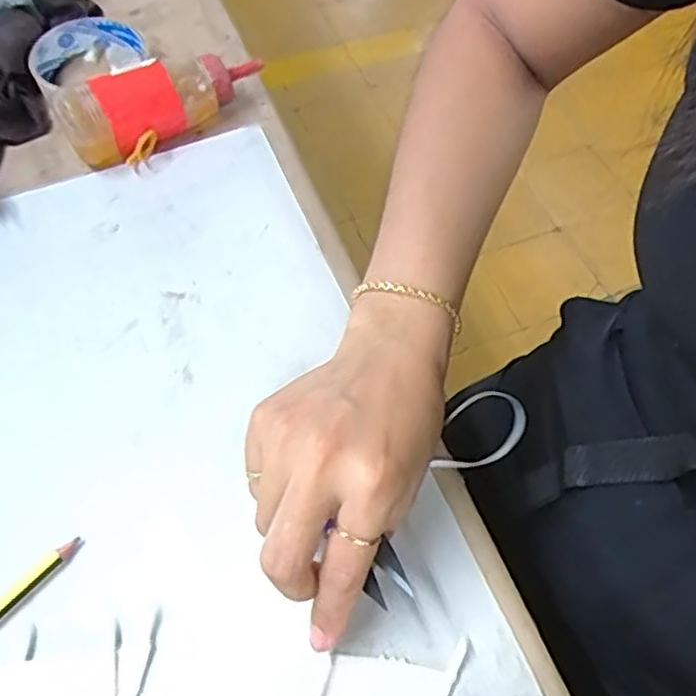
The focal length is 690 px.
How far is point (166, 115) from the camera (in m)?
0.45
